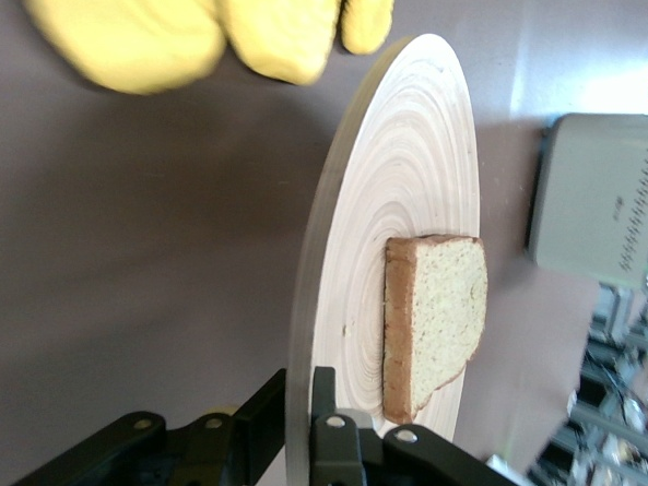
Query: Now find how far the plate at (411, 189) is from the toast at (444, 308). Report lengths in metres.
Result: I'd say 0.083 m.
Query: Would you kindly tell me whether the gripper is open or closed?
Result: It looks closed on the edge of the round wooden board, with a black jaw on each side.
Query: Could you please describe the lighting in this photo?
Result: The scene is fairly well lit, with a bright glare on the surface at the upper right.
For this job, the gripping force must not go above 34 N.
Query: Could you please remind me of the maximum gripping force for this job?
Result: 34 N
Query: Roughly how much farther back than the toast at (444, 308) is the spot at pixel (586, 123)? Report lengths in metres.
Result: Depth difference is 0.294 m.
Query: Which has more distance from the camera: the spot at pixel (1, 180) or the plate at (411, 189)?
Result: The more distant is the plate at (411, 189).
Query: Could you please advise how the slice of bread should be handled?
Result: Please hold it gently by its crust so that the soft middle isn't squashed.
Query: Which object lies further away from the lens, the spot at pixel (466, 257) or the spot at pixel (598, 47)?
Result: The spot at pixel (598, 47) sits farther back.
